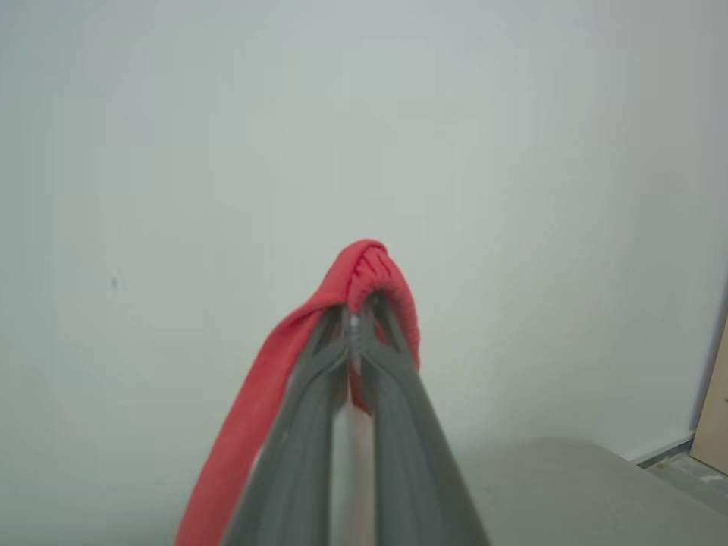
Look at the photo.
Relative to the camera, the point at column 485, row 385 sits at a depth of 680 millimeters.
Looking through the camera, the point at column 103, row 165 is about 390 millimeters away.
The range from the camera to the point at column 101, row 38 is 372 millimeters.
A string stretched from the point at column 172, row 324 to the point at column 695, row 395 would measure 1326 millimeters.
Looking through the camera, the point at column 127, row 237 is about 410 millimeters away.
In this image, the depth of the point at column 172, row 324 is roughly 443 millimeters.
The point at column 422, row 93 has a depth from the camera of 532 millimeters.
The camera is separated from the point at column 695, row 395 by 1007 millimeters.
